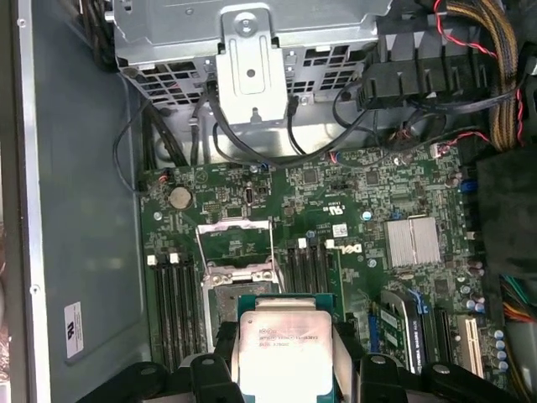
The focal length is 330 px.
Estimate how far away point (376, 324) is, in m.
0.29
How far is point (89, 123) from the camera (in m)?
0.24
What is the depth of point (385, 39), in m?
0.24
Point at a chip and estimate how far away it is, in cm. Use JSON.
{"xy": [310, 174], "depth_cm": 31.3}
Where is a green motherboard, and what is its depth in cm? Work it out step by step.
Pixel: (338, 227)
Edges: (146, 279), (473, 266)
Size in the image = √((473 - 146)² + (279 - 266)²) = 327 px
Actual size ≈ 30.2 cm
Depth = focal length × actual size / size in the image = 330 × 30.2 / 327 = 30.5 cm
